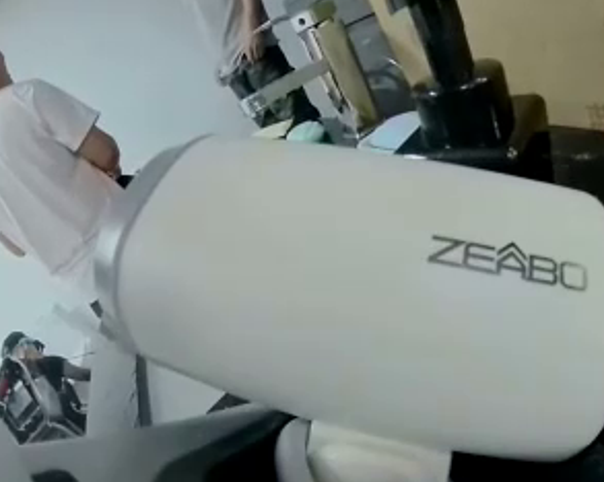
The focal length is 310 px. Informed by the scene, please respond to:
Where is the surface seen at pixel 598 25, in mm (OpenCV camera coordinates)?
(182, -158, 121)

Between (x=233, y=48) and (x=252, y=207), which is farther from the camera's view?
(x=233, y=48)

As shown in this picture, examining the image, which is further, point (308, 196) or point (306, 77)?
point (306, 77)

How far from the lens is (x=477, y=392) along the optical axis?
4.7 cm

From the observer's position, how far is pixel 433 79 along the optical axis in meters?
0.127

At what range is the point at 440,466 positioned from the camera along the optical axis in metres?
0.057

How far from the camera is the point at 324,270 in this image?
5.8cm

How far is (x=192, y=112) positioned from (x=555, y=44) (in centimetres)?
224.5

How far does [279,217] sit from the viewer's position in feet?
0.211

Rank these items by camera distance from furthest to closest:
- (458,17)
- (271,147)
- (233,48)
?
(233,48) → (458,17) → (271,147)

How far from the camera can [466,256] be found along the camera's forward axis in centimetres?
5.1

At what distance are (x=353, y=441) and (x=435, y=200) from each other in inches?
2.20

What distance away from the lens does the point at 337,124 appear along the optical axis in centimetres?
47.9

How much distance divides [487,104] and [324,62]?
0.962 ft

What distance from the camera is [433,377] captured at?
0.050 metres

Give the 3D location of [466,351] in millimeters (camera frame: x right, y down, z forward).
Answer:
(28, 20, 47)

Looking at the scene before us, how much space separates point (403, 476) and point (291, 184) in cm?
6.9

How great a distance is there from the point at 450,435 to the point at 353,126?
1.326ft

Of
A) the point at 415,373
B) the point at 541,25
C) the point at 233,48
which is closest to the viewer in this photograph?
the point at 415,373

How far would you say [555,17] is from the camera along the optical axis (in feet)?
0.478

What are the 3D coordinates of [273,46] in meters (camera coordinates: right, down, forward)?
(-0.176, -0.842, 1.323)

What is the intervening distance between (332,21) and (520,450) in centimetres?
42.5

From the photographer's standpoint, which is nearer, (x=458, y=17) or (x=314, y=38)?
(x=458, y=17)
